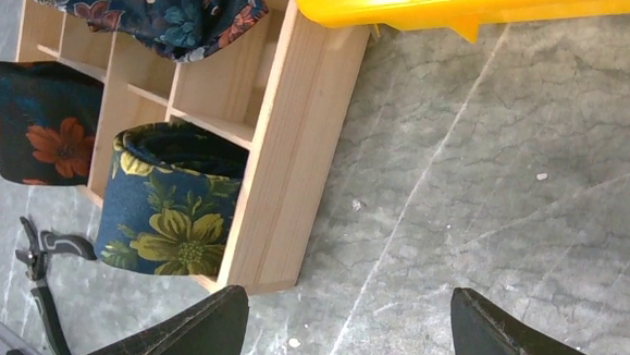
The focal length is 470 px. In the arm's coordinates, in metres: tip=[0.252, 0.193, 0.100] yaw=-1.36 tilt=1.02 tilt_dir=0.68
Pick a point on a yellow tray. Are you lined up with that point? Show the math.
Yellow tray: pixel (407, 4)
Where the gripper would land if lowered vertically: (469, 277)
Error right in the picture: about 0.006 m (as if seen from straight overhead; perspective puts the point's pixel left of the landing spot)
Error up in the picture: about 0.101 m
Picture right, in the arm's axes = (cos(yaw), sin(yaw)) = (cos(-1.36), sin(-1.36)) = (0.209, -0.978)
Picture up, in the arm's axes = (-sin(yaw), cos(yaw)) = (0.978, 0.209)
Move = error right * picture right + error up * picture up = 0.006 * (0.209, -0.978) + 0.101 * (0.978, 0.209) = (0.100, 0.015) m
Goal = tip + move = (0.252, 0.193) + (0.100, 0.015) = (0.352, 0.208) m
Distance to move = sqrt(0.100^2 + 0.015^2) = 0.101 m
Lined up (within 0.02 m)? 0.101 >= 0.02, so no
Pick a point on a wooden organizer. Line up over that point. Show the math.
Wooden organizer: pixel (282, 97)
Where the gripper would land if lowered vertically: (469, 277)
Error right in the picture: about -0.073 m
Error up in the picture: about 0.086 m
Picture right, in the arm's axes = (cos(yaw), sin(yaw)) = (cos(-1.36), sin(-1.36)) = (0.209, -0.978)
Picture up, in the arm's axes = (-sin(yaw), cos(yaw)) = (0.978, 0.209)
Move = error right * picture right + error up * picture up = -0.073 * (0.209, -0.978) + 0.086 * (0.978, 0.209) = (0.069, 0.089) m
Goal = tip + move = (0.252, 0.193) + (0.069, 0.089) = (0.321, 0.282) m
Distance to move = sqrt(0.069^2 + 0.089^2) = 0.113 m
Already lined up (within 0.02 m)? 0.113 >= 0.02, so no
